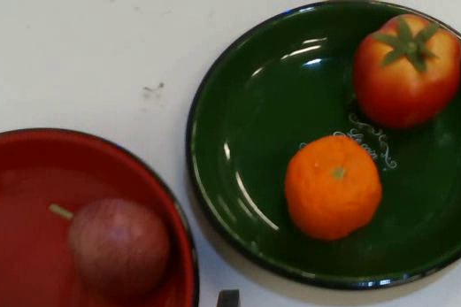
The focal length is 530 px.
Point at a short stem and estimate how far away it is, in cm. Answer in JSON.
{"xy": [61, 211], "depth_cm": 38.7}
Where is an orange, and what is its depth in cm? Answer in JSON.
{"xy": [334, 186], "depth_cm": 33.3}
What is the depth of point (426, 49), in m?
0.35
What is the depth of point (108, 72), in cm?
44.3
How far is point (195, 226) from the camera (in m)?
0.39
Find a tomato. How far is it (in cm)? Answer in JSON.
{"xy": [407, 71], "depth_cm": 34.9}
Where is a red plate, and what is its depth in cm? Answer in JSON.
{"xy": [11, 256], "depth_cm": 38.5}
